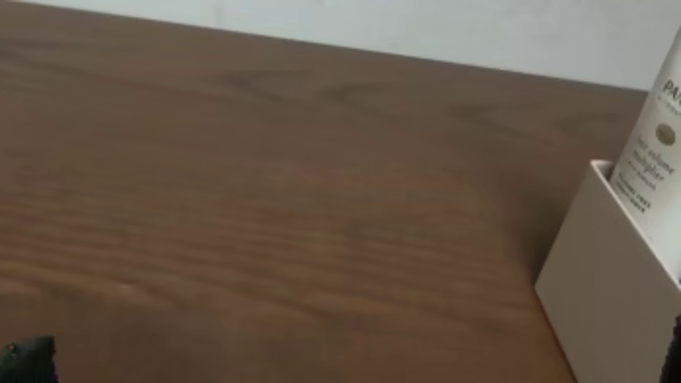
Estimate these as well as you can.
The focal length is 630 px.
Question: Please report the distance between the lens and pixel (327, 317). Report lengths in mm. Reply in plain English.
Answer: That's 331 mm.

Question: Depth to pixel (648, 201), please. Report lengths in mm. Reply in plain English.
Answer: 284 mm, roughly.

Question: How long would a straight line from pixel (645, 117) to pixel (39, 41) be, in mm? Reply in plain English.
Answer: It comes to 463 mm.

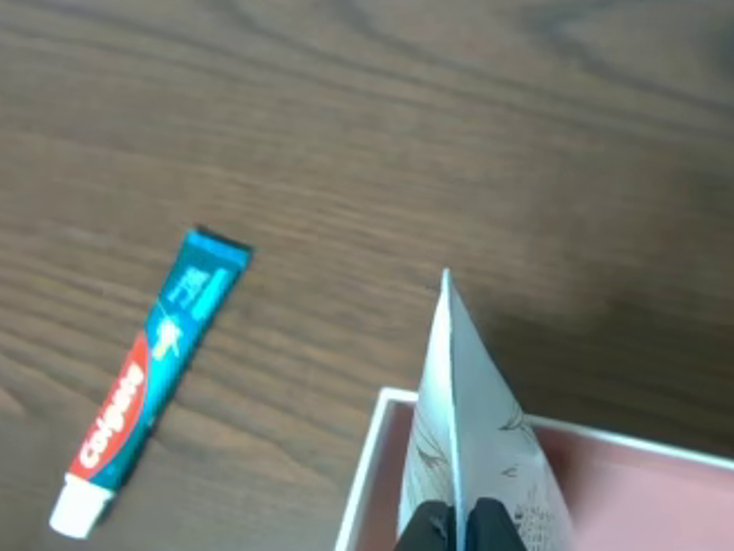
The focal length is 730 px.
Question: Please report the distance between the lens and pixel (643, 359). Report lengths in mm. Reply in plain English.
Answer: That's 304 mm.

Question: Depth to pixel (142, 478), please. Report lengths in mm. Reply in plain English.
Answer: 344 mm, roughly.

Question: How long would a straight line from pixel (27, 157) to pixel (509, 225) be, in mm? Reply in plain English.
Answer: It comes to 263 mm.

